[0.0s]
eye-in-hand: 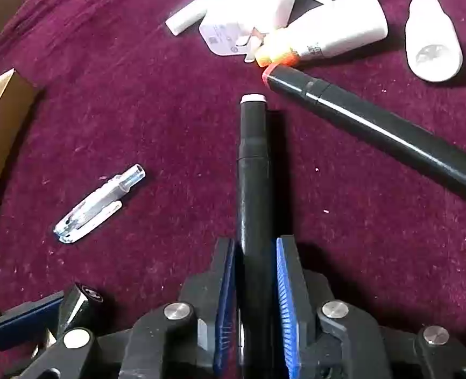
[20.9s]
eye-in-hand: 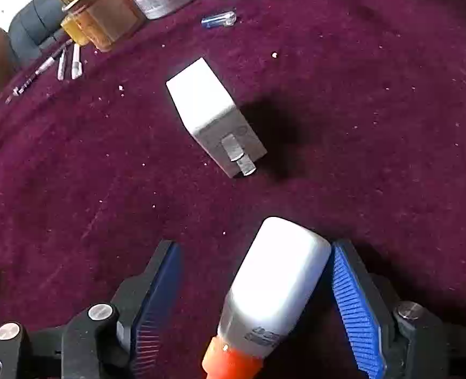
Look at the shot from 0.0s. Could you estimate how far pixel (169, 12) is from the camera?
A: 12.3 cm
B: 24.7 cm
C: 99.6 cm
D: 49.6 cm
B

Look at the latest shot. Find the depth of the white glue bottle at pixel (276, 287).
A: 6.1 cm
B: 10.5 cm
B

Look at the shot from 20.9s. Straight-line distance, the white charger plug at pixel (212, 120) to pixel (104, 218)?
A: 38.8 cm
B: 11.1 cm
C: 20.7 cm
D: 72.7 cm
B

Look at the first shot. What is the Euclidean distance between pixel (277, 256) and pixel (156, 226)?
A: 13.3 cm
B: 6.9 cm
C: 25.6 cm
B

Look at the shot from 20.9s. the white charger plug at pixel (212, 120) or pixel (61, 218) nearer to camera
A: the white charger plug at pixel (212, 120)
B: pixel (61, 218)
A

